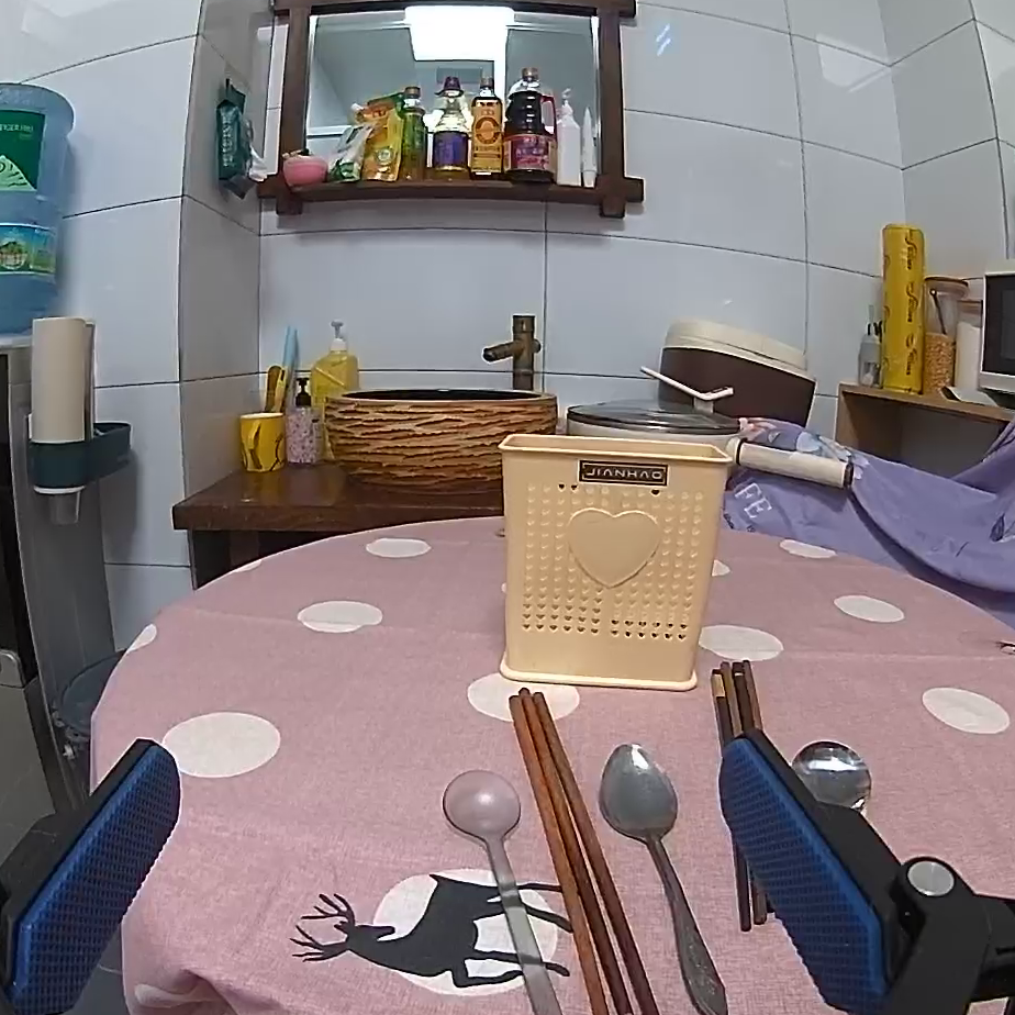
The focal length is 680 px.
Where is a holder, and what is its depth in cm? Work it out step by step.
Location: (613, 567)
Edge pixels: (508, 557), (711, 567)
Apparent size = sqrt((711 - 508)**2 + (567 - 557)**2) = 203 px
Physical size ~ 12.9 cm
Distance from the camera = focal length * physical size / apparent size = 680 * 12.9 / 203 = 43.2 cm
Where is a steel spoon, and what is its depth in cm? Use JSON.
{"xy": [638, 793], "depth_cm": 29.6}
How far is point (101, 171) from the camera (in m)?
0.871
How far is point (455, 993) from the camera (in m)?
0.202
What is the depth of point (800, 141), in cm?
118.1
